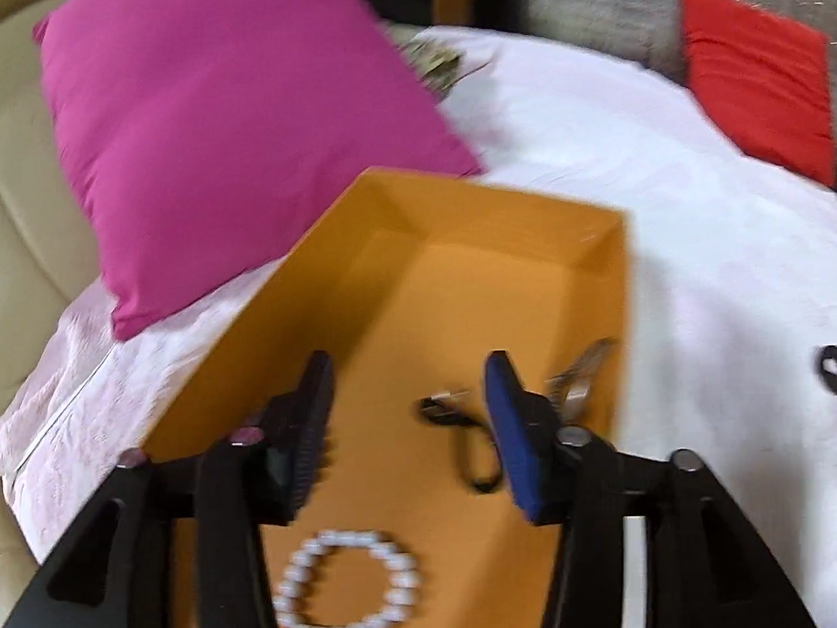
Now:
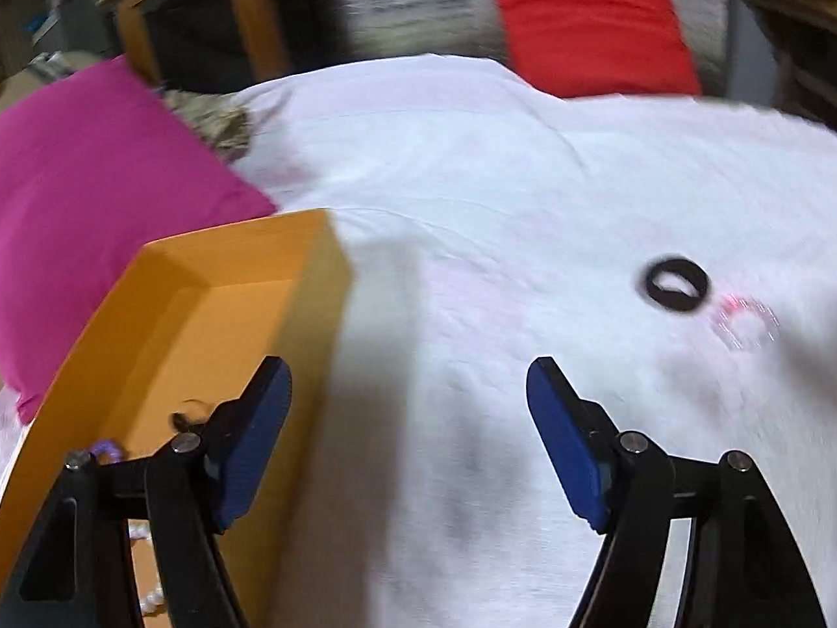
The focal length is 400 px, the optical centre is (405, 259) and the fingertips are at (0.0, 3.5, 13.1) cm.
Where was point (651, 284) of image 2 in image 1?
[821, 364]
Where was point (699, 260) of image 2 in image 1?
out of view
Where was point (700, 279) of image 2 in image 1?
out of view
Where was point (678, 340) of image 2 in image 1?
[828, 414]
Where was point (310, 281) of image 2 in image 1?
[613, 283]
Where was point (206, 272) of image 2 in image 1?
[430, 222]
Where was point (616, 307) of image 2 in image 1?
[798, 374]
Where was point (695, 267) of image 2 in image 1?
out of view
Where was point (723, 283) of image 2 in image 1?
out of view
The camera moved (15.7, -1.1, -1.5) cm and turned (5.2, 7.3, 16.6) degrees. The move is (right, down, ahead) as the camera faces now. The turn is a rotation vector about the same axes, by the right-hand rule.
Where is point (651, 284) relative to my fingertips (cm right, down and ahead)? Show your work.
Match in image 1: (821, 364)
Lens distortion: too large to triangulate
Estimated depth ≈ 22.6 cm
Right of the camera ≈ 16.1 cm
Down from the camera ≈ 1.7 cm
From the fingertips = (right, down, depth) − fingertips = (16.1, 1.7, 22.6) − (0.0, 3.5, 13.1) = (16.1, -1.8, 9.5) cm
Between the fingers? no
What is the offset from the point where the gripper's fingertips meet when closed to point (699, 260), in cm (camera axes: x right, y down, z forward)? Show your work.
Match in image 1: out of view, so can't triangulate
Estimated depth ≈ 23.4 cm
Right of the camera ≈ 21.4 cm
Down from the camera ≈ 0.1 cm
From the fingertips = (right, down, depth) − fingertips = (21.4, 0.1, 23.4) − (0.0, 3.5, 13.1) = (21.4, -3.4, 10.3) cm
Between the fingers? no
